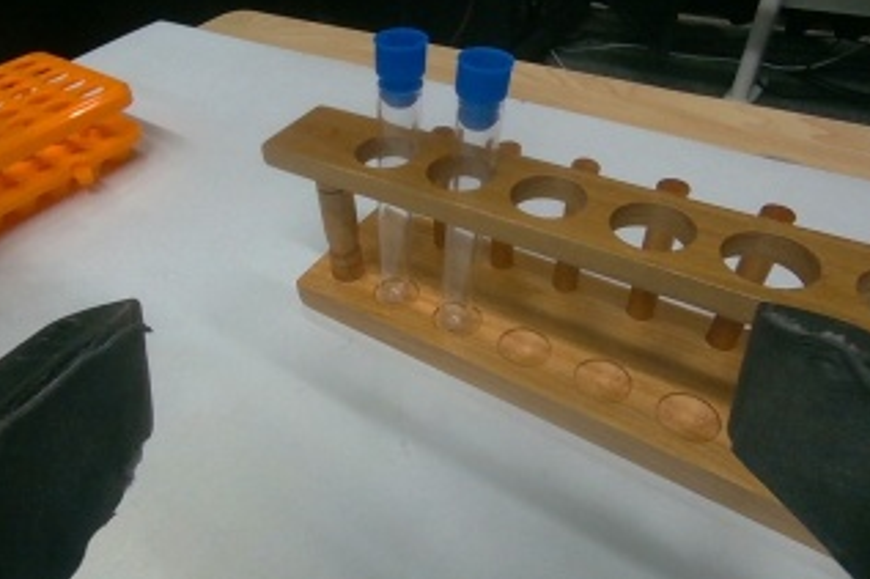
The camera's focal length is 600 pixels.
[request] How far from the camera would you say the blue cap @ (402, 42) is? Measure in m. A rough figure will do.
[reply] 0.18 meters
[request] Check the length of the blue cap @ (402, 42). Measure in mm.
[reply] 20 millimeters
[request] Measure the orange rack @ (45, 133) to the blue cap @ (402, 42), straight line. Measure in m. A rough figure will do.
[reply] 0.25 meters
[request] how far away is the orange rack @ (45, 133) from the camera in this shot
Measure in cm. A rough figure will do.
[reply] 34 centimeters
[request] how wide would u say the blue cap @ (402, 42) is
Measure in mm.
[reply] 14 millimeters
